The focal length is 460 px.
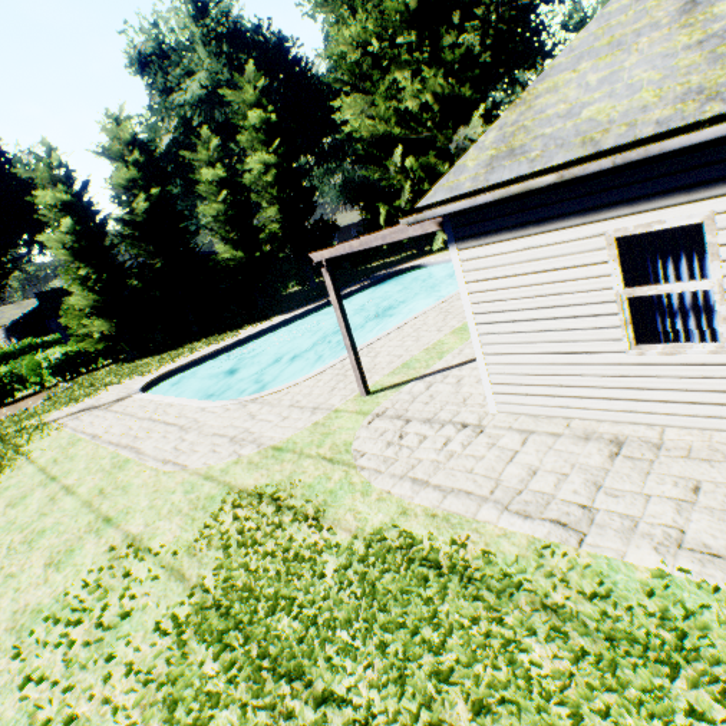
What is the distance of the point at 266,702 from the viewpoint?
3.91 metres

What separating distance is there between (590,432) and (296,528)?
4.08m

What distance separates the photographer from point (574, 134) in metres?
5.23

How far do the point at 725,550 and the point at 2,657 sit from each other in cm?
750

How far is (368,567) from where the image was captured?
5.06 metres

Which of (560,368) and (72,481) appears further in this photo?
(72,481)

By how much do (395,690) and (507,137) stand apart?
6235mm

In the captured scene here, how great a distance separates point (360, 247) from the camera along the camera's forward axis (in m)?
8.35

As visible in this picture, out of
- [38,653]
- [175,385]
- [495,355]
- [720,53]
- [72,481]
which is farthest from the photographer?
[175,385]

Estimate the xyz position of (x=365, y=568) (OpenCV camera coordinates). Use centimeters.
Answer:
(1, 217, 510)

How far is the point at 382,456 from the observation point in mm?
7251

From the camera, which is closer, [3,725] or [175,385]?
[3,725]

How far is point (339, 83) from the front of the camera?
33058mm

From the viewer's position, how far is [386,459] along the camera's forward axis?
23.4 feet

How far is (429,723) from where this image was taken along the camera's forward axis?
11.3 feet

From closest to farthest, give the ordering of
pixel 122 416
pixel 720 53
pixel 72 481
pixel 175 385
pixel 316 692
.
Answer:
pixel 316 692 → pixel 720 53 → pixel 72 481 → pixel 122 416 → pixel 175 385

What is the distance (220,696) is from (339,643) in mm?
1078

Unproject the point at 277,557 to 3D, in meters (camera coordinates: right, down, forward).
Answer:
(-1.02, 2.27, 5.61)

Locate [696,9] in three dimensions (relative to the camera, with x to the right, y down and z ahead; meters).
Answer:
(3.71, -3.94, 4.92)

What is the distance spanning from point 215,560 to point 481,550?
3327 mm

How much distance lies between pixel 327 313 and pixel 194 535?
20003 millimetres

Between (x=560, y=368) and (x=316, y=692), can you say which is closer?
(x=316, y=692)

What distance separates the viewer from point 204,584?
5.57m
